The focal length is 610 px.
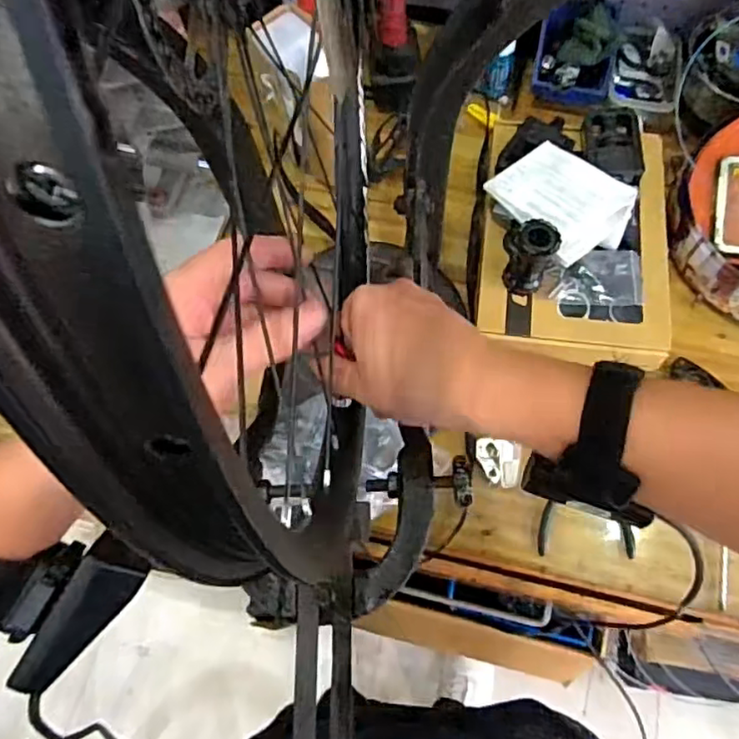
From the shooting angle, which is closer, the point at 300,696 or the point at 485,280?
the point at 300,696

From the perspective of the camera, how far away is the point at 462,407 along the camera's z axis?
0.982 feet

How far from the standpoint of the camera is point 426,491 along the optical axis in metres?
0.339

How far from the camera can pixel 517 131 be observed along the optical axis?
2.494 ft

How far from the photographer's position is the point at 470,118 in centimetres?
86.9

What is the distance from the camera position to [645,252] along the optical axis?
2.312 ft

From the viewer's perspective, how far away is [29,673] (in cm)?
29.1

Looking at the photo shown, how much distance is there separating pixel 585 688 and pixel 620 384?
42.97 inches

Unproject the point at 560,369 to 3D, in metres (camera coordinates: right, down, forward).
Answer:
(0.093, -0.001, 0.284)

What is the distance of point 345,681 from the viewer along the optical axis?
31.0 cm

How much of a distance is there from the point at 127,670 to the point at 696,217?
4.521 feet

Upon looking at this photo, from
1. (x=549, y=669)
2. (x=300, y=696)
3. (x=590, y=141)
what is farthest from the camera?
(x=549, y=669)

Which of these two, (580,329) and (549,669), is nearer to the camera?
(580,329)

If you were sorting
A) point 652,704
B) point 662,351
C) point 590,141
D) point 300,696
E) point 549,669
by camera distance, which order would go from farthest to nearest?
point 652,704
point 549,669
point 590,141
point 662,351
point 300,696

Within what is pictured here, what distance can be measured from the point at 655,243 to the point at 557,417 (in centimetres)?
53.2

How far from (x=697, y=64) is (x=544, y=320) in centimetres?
45.2

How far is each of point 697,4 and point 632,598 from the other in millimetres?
769

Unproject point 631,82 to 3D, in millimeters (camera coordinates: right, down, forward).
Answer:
(389, -422, 853)

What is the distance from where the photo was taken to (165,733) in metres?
1.359

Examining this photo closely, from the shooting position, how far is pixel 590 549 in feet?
2.144

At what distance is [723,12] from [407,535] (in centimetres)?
82.5

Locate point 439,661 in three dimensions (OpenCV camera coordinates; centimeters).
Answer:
(16.5, 64.2, 136.4)

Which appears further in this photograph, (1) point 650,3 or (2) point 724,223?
(1) point 650,3
